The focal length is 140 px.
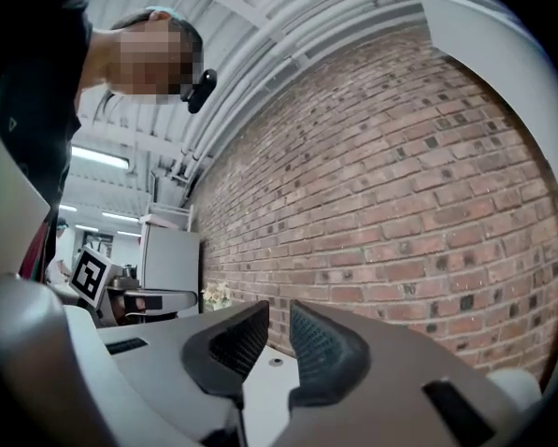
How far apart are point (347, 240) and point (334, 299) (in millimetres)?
214

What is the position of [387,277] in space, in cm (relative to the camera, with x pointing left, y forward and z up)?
(-32.7, 34.7, -15.9)

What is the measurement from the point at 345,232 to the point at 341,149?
1.170ft

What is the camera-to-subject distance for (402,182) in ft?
1.186

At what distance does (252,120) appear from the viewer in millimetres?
1267

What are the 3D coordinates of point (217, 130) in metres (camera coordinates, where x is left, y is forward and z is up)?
(0.686, 1.346, 1.050)

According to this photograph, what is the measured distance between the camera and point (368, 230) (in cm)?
41.7

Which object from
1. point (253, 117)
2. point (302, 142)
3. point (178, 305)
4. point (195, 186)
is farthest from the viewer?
point (195, 186)

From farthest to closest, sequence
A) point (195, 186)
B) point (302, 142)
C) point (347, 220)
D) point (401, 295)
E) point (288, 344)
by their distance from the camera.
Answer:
point (195, 186) → point (302, 142) → point (288, 344) → point (347, 220) → point (401, 295)

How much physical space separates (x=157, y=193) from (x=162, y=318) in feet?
11.497

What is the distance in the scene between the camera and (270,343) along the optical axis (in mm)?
580

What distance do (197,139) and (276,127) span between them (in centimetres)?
135.4

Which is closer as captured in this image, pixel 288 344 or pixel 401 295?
pixel 401 295

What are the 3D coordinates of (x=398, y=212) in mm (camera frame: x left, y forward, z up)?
(-370, 360, 36)

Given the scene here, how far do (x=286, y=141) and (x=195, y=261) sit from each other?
1.375 meters

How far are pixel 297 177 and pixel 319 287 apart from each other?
51.1 centimetres

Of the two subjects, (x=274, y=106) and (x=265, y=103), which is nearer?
(x=274, y=106)

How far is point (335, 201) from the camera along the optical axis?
0.522 m

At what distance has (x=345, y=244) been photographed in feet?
1.517

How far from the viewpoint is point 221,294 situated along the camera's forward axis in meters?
0.685

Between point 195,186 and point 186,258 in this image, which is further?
point 195,186

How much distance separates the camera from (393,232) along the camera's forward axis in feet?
1.185

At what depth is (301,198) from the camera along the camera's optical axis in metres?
0.639
